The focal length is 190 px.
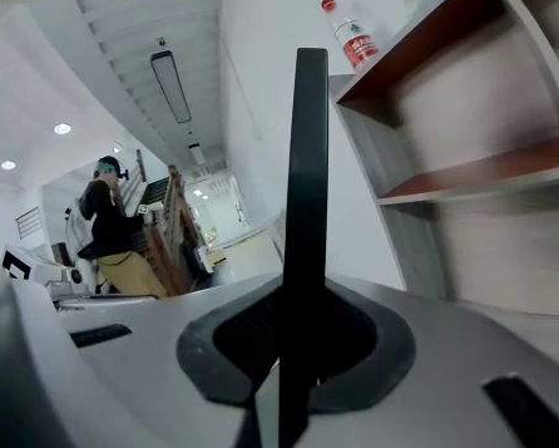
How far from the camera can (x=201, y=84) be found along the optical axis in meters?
1.98

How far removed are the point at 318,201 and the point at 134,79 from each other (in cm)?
262.3

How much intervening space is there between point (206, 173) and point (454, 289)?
184.97 inches

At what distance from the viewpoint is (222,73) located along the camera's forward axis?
5.503ft

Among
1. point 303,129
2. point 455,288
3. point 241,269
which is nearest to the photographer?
point 303,129

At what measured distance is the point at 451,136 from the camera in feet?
0.76

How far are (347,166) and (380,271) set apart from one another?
0.40 metres

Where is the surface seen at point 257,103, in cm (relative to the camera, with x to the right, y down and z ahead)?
(-15.5, -75.8, 105.1)

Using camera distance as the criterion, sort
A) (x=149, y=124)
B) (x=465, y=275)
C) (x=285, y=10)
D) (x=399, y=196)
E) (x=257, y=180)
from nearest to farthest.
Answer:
(x=399, y=196)
(x=465, y=275)
(x=285, y=10)
(x=257, y=180)
(x=149, y=124)

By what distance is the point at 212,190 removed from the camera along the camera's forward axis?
4.29 meters

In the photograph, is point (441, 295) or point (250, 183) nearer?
point (441, 295)

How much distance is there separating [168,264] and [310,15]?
2.37 meters

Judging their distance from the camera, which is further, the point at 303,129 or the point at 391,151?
the point at 391,151

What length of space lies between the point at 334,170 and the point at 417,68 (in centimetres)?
44.4

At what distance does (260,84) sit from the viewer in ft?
2.95

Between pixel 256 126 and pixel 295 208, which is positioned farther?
pixel 256 126

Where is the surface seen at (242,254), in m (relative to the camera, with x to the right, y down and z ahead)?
(-0.205, 0.170, 1.071)

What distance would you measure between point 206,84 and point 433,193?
2800 mm

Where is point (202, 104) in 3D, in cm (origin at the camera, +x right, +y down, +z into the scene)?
(-121.6, -173.4, 241.1)

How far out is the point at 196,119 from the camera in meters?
2.76

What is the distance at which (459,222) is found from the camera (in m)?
0.29

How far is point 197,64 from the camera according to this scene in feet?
5.31

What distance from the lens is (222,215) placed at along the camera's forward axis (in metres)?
4.30
